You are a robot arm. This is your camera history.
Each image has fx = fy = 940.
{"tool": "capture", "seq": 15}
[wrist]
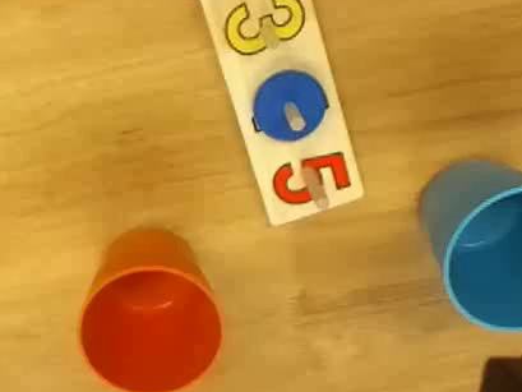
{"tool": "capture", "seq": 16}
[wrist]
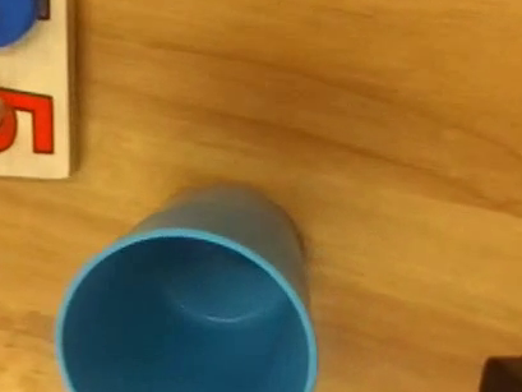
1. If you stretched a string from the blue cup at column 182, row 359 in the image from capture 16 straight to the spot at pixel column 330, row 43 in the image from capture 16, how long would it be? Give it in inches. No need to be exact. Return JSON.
{"value_in": 5}
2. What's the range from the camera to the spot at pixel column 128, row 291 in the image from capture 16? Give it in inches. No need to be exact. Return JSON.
{"value_in": 13}
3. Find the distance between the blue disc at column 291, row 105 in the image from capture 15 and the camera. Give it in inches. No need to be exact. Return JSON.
{"value_in": 21}
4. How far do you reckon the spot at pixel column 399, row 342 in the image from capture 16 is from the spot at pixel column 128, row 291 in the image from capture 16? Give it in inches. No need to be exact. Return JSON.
{"value_in": 4}
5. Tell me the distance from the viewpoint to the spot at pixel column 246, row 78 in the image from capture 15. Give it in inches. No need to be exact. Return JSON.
{"value_in": 21}
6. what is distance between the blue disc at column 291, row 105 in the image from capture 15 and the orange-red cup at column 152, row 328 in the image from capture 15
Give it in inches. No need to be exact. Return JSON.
{"value_in": 6}
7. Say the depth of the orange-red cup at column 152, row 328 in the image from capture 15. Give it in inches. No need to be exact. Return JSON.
{"value_in": 22}
